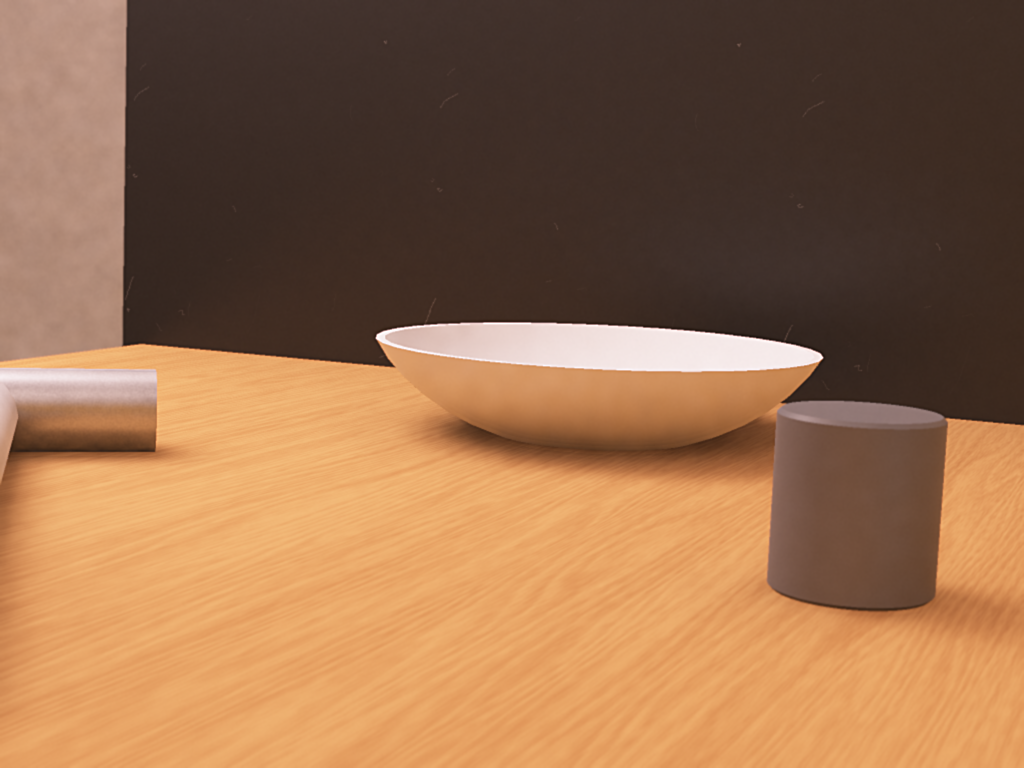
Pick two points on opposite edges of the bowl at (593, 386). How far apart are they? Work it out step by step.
Physical size ≈ 13.4 cm
Opposite edges: (407, 379), (789, 395)
Size in pixels = √((789 - 407)² + (395 - 379)²) = 382 px
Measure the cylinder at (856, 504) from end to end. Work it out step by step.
Physical size ≈ 5.0 cm
Opposite edges: (850, 609), (863, 402)
Size in pixels = √((863 - 850)² + (609 - 402)²) = 207 px
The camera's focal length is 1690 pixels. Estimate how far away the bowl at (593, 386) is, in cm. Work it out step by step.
Distance from the camera = focal length · physical size / size in pixels = 1690 · 13.4 / 382 = 59.3 cm
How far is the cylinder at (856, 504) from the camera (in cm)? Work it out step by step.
Distance from the camera = focal length · physical size / size in pixels = 1690 · 5.0 / 207 = 40.8 cm
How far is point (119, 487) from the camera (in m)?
0.491
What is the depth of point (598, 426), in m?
0.568
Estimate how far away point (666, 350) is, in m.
0.694
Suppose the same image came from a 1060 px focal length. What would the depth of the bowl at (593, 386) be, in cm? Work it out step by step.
Distance from the camera = focal length · physical size / size in pixels = 1060 · 13.4 / 382 = 37.2 cm
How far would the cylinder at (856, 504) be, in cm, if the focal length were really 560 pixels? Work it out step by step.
Distance from the camera = focal length · physical size / size in pixels = 560 · 5.0 / 207 = 13.5 cm
